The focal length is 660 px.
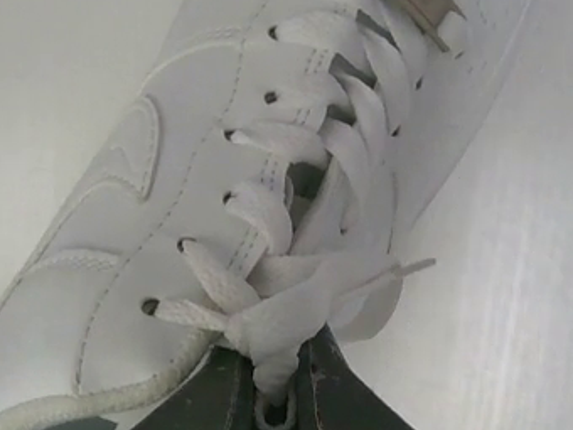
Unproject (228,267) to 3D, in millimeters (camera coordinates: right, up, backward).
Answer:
(-11, -10, -130)

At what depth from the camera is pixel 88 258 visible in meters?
0.135

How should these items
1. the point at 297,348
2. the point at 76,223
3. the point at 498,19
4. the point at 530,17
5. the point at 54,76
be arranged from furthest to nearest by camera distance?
1. the point at 54,76
2. the point at 530,17
3. the point at 498,19
4. the point at 76,223
5. the point at 297,348

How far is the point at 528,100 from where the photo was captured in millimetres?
258

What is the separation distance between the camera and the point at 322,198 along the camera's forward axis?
14.7 cm

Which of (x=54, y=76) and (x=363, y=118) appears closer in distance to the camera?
(x=363, y=118)

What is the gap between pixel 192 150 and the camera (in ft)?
0.482

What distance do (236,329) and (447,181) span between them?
6.67 inches

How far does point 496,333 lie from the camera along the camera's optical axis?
0.270m

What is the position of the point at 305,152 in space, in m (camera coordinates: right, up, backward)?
(0.004, 0.014, -0.146)

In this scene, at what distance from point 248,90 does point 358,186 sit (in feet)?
0.112

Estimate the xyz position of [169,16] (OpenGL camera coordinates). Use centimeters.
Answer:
(-5.0, 8.4, -28.4)

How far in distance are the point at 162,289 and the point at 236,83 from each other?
0.180ft

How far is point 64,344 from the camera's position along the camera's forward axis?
0.124 m

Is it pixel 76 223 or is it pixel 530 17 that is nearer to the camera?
pixel 76 223

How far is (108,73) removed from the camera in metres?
0.292

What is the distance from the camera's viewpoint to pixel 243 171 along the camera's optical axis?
14.2 centimetres

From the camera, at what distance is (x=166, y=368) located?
0.120 m

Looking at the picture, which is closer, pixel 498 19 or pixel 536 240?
pixel 498 19

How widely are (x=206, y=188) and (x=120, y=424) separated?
5.1 centimetres

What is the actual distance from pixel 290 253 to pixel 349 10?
68mm

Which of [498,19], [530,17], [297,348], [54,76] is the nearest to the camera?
[297,348]

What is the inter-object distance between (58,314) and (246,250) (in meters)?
0.039
